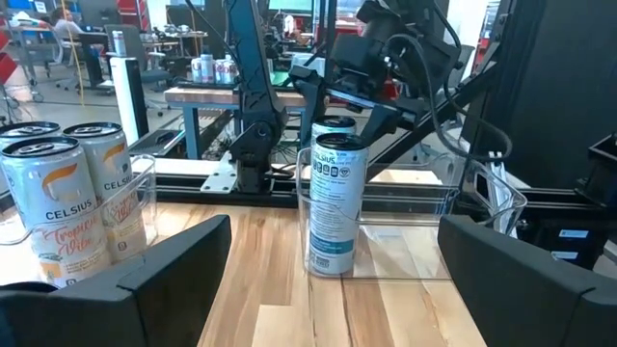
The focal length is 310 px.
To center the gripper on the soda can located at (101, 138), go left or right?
Left for the soda can located at (101, 138).

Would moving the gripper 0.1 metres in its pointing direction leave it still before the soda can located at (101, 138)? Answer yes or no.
Yes

